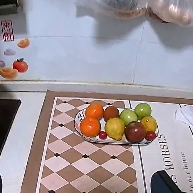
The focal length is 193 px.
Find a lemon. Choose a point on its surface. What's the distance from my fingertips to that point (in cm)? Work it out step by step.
Where the fingertips would meet: at (74, 166), depth ≈ 13.1 cm
Lemon: at (115, 127), depth ≈ 55.4 cm
Forward = object depth − fingertip depth = 55.4 − 13.1 = 42.3 cm
Right of the fingertips ≈ 11.8 cm
Down from the fingertips ≈ -0.2 cm
Total distance = √(forward² + right² + down²) = √(42.3² + 11.8² + (-0.2)²) = 43.9 cm
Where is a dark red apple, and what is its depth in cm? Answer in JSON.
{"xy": [134, 131], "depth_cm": 54.0}
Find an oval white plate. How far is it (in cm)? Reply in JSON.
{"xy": [154, 138], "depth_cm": 55.2}
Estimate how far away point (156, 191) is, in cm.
10.1
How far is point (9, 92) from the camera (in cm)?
77.1
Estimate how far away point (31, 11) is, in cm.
55.5
